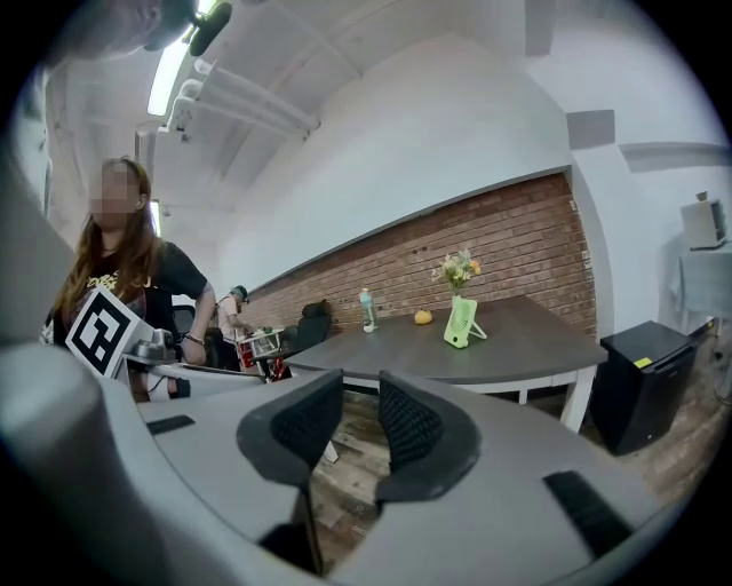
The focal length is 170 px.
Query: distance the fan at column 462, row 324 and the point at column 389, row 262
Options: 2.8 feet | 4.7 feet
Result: 2.8 feet
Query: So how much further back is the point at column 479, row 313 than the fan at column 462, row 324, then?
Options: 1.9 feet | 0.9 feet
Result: 0.9 feet
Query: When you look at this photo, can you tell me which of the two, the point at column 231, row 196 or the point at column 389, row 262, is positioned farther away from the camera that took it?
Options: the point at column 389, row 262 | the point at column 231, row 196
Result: the point at column 231, row 196
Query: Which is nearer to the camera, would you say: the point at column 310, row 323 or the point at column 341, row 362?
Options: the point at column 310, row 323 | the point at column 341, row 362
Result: the point at column 341, row 362
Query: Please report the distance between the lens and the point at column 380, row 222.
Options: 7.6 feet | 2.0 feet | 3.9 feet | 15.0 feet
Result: 3.9 feet
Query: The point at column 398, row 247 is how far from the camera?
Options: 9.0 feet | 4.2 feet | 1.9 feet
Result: 4.2 feet
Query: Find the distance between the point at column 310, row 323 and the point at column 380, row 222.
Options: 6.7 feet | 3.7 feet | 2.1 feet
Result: 3.7 feet
